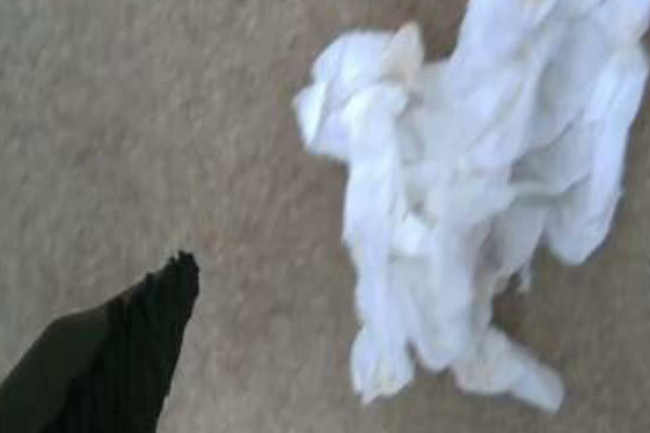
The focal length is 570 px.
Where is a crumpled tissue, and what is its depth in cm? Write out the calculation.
Location: (475, 159)
Opposite edges: (298, 124), (618, 201)
Apparent size = sqrt((618 - 298)^2 + (201 - 124)^2) = 329 px
Real size: about 8.3 cm
Depth = focal length * real size / apparent size = 570 * 8.3 / 329 = 14.4 cm
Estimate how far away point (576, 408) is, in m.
0.16
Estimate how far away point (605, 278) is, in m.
0.15
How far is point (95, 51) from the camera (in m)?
0.18
